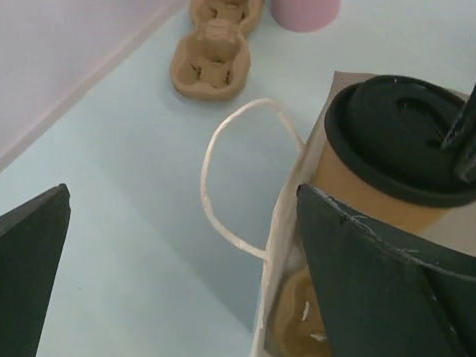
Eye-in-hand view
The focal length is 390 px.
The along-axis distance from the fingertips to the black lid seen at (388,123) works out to 5 cm.
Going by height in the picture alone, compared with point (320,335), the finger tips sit higher.
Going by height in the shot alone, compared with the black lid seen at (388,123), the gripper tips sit lower.
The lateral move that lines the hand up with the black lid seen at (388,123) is 10 cm right.
